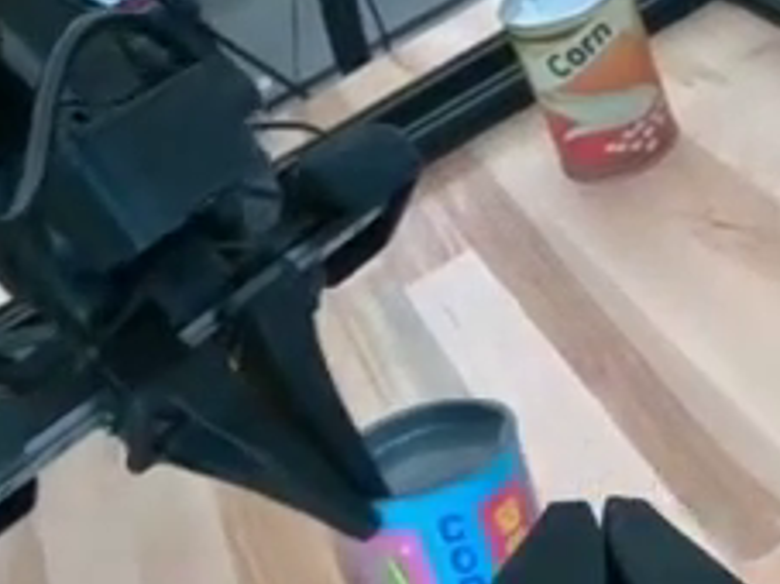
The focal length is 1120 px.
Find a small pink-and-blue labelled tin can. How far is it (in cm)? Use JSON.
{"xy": [458, 513], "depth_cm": 33.7}
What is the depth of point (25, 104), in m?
0.32
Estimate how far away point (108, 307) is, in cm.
31.7
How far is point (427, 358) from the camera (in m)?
0.56
